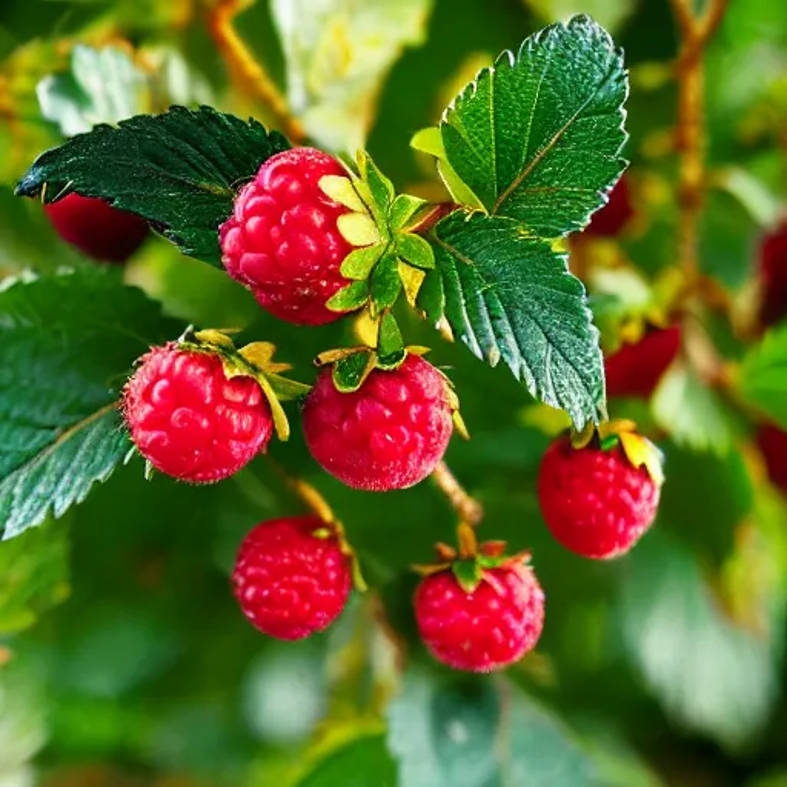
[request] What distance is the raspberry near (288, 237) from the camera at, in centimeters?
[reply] roughly 16.9cm
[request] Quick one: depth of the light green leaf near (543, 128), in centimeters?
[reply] roughly 17.7cm
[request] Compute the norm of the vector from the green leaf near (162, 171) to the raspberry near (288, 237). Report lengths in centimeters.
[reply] roughly 2.1cm
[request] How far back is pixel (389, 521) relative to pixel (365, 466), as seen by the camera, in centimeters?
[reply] roughly 7.2cm
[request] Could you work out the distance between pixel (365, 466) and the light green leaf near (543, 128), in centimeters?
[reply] roughly 4.5cm
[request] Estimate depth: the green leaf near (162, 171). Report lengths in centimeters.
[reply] roughly 18.0cm
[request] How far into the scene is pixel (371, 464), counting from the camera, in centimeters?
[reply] roughly 17.7cm
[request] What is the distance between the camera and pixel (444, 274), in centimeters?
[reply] roughly 17.2cm
